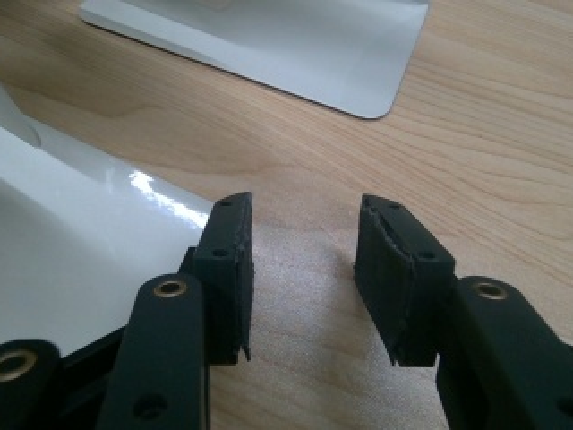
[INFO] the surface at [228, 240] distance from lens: 7.7 centimeters.
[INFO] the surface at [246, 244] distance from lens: 8.2 centimeters.
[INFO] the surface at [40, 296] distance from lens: 10.0 centimeters.
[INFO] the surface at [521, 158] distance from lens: 14.2 centimeters.
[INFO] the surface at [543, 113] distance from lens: 15.5 centimeters.
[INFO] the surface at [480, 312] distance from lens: 6.5 centimeters.
